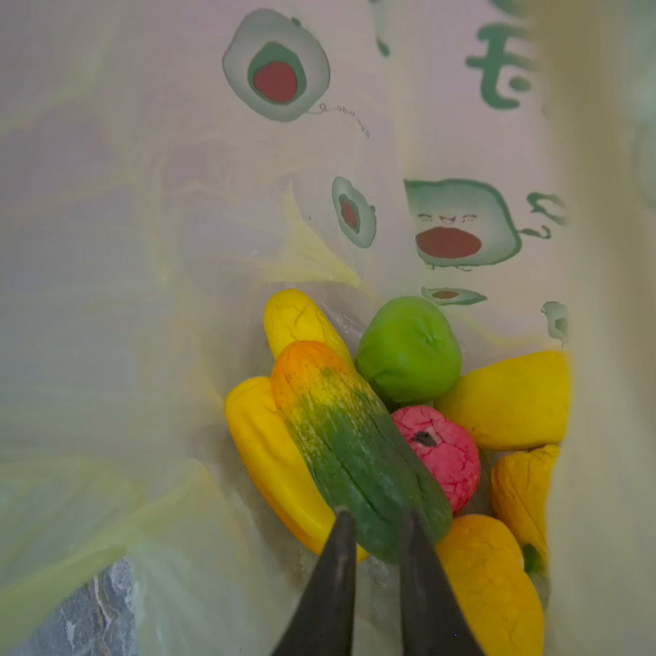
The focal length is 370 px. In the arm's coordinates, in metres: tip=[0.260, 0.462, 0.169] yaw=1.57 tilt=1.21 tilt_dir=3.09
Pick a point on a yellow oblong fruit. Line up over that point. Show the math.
Yellow oblong fruit: at (520, 476)
Going straight down, the gripper lands at: (335, 611)
Offset right in the picture ≈ 0.101 m
Offset up in the picture ≈ 0.055 m
Picture right, in the arm's axes = (cos(yaw), sin(yaw)) = (cos(1.57), sin(1.57)) = (0.001, 1.000)
Picture up, in the arm's axes = (-sin(yaw), cos(yaw)) = (-1.000, 0.001)
Move = offset right * picture right + offset up * picture up = 0.101 * (0.001, 1.000) + 0.055 * (-1.000, 0.001) = (-0.055, 0.101) m
Target = tip + move = (0.260, 0.462) + (-0.055, 0.101) = (0.205, 0.563) m
Length of the move = sqrt((-0.055)^2 + 0.101^2) = 0.115 m
Lined up to begin with (within 0.02 m)? 0.115 >= 0.02, so no
